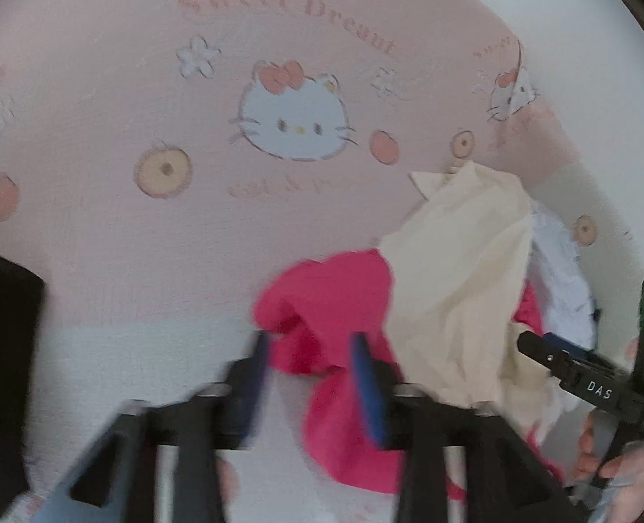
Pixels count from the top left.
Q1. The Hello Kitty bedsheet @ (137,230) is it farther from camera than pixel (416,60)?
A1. no

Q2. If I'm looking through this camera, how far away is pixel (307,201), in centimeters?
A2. 31.4 centimeters

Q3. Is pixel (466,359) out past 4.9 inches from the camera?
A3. yes

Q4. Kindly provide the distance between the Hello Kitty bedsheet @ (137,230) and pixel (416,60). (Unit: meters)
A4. 0.467 meters

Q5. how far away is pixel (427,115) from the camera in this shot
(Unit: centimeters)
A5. 41.6 centimeters

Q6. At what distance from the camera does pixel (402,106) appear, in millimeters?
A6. 389 millimeters

